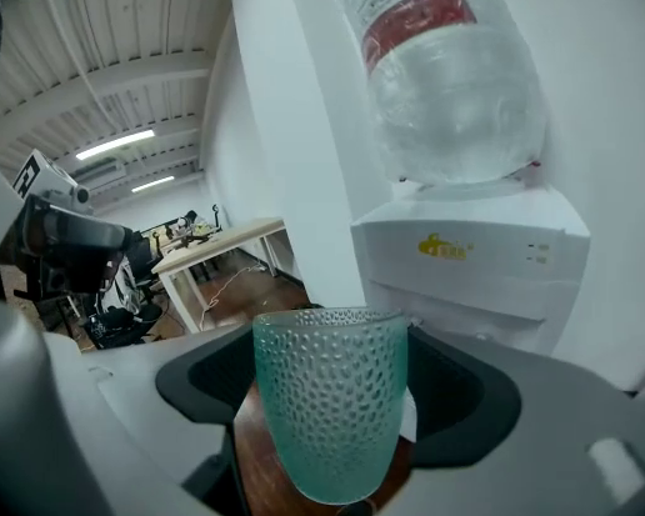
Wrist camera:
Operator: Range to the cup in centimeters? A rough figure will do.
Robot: The depth is 7 centimetres.
